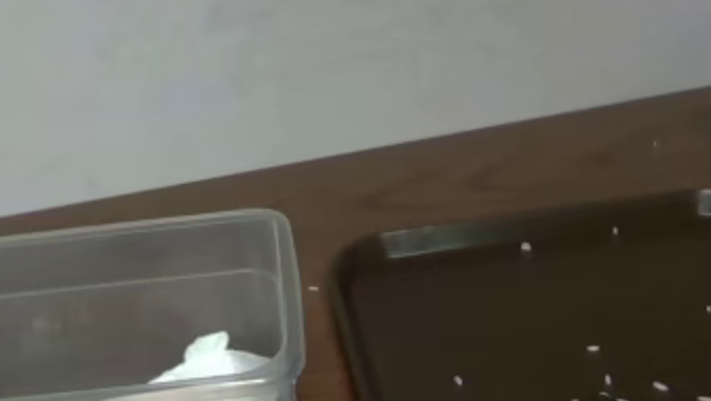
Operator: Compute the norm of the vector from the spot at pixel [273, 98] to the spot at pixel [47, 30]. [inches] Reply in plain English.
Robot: Approximately 7.9 inches.
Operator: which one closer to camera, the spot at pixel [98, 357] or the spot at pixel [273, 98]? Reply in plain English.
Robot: Pretty sure it's the spot at pixel [98, 357].
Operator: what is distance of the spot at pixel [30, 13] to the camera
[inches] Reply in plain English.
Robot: Depth: 20.4 inches.
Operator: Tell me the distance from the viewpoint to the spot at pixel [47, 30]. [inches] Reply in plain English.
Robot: It's about 20.8 inches away.
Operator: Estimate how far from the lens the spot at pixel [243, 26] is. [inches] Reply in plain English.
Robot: Around 22.6 inches.
